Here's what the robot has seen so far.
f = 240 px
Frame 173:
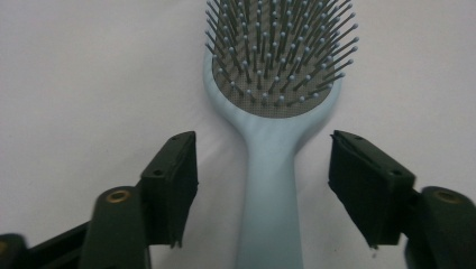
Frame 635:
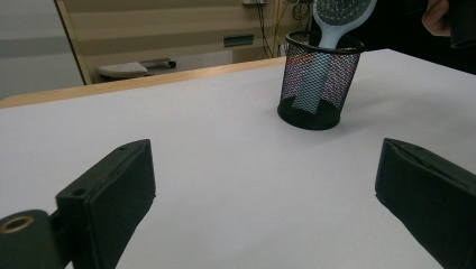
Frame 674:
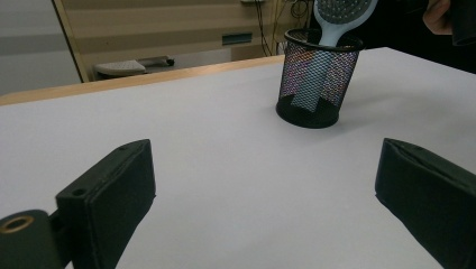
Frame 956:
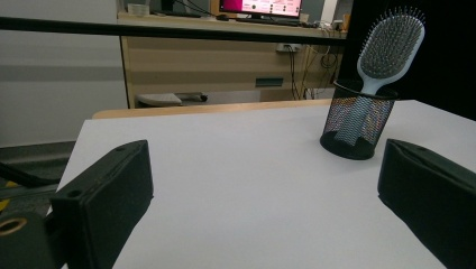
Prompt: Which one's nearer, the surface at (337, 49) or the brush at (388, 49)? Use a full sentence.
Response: The surface at (337, 49) and the brush at (388, 49) differ in depth, and the closer of them is the brush at (388, 49).

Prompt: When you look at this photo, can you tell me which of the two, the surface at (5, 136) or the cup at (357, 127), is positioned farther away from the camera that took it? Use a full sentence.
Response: From the camera's viewpoint, the farther of the surface at (5, 136) and the cup at (357, 127) is the surface at (5, 136).

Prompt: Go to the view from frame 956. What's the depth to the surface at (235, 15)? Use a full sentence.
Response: From the lens, the surface at (235, 15) is about 171.5 centimetres away.

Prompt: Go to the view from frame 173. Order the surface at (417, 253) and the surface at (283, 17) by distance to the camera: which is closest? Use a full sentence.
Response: Between the surface at (417, 253) and the surface at (283, 17), the lens is nearest to the surface at (417, 253).

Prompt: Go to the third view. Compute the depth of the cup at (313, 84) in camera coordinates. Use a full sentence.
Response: The photo places the cup at (313, 84) at a depth of 27.3 centimetres.

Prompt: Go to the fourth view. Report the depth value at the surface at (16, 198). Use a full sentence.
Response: The scene depth at the surface at (16, 198) is 107.3 centimetres.

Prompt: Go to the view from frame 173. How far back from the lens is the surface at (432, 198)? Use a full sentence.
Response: From the lens, the surface at (432, 198) is about 6.0 centimetres away.

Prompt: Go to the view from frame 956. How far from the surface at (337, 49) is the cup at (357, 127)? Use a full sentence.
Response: Taking depth into account, the cup at (357, 127) and the surface at (337, 49) are 158.7 centimetres apart.

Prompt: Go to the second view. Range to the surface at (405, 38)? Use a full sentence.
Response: The photo places the surface at (405, 38) at a depth of 95.4 centimetres.

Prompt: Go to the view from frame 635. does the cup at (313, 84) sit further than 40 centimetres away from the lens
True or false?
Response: false

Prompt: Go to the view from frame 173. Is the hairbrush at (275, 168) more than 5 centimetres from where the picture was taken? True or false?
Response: true

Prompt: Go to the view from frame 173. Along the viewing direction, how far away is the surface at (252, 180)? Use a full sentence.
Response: The distance from the camera to the surface at (252, 180) is 8.9 centimetres.

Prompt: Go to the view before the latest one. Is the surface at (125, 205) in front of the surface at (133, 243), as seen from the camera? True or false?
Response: true

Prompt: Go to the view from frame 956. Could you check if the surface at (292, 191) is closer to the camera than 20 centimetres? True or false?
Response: false

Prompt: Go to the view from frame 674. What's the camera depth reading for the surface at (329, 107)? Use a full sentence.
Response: The camera sees the surface at (329, 107) at a depth of 29.0 centimetres.

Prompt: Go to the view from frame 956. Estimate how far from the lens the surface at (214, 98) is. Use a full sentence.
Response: The z-distance from the camera to the surface at (214, 98) is 225.8 centimetres.

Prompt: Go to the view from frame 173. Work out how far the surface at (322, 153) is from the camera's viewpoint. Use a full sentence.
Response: The surface at (322, 153) has a depth from the camera of 12.5 centimetres.

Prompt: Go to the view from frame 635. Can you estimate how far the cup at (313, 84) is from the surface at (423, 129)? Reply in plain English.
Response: Straight-line distance, the surface at (423, 129) to the cup at (313, 84): 16.4 centimetres.

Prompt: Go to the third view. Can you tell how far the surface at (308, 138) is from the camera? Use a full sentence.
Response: The estimated depth of the surface at (308, 138) from the camera is 28.2 centimetres.

